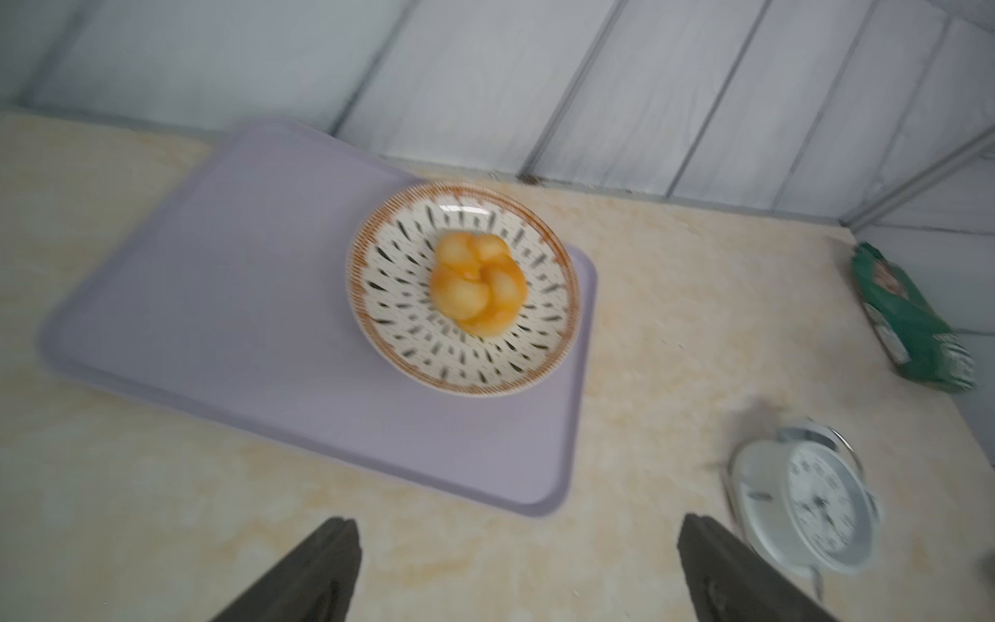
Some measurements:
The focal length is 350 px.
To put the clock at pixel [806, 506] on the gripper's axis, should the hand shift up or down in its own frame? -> Down.
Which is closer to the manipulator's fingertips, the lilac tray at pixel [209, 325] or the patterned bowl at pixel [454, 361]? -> The patterned bowl.
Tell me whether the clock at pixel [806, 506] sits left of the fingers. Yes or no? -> No.
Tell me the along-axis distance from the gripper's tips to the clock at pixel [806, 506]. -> 15cm.
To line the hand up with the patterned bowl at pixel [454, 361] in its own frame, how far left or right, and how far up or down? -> 4cm left and 7cm down.
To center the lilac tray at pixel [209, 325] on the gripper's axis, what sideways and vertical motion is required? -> 22cm left and 3cm down.
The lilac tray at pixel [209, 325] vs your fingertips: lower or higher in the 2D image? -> Higher.
